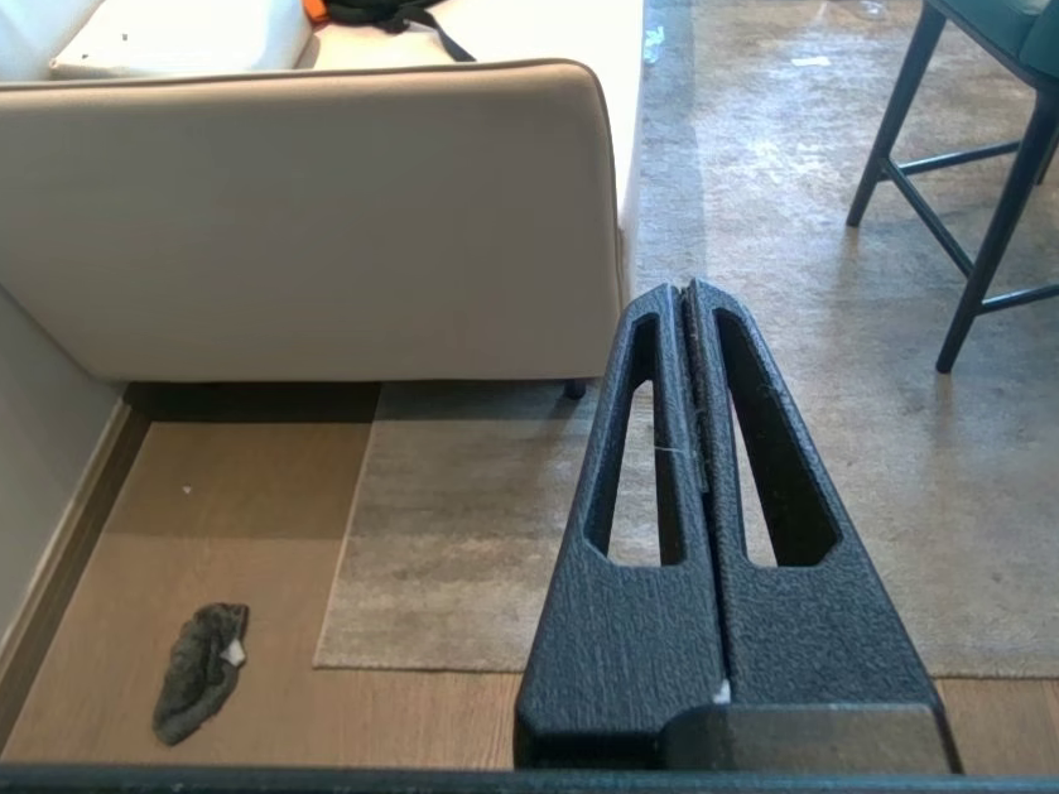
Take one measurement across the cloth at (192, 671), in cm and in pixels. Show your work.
True span ≈ 10.2 cm
Edges: (167, 664), (236, 684)
Span in the image = √((236 − 167)² + (684 − 664)²) = 72 px
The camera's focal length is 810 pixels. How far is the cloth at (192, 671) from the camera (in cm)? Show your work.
Distance from the camera = focal length × true span / span in the image = 810 × 10.2 / 72 = 114.8 cm
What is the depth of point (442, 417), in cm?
136.0
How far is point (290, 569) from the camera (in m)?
1.22
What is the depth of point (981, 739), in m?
1.02
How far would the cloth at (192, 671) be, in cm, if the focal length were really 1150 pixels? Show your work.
Distance from the camera = focal length × true span / span in the image = 1150 × 10.2 / 72 = 162.9 cm
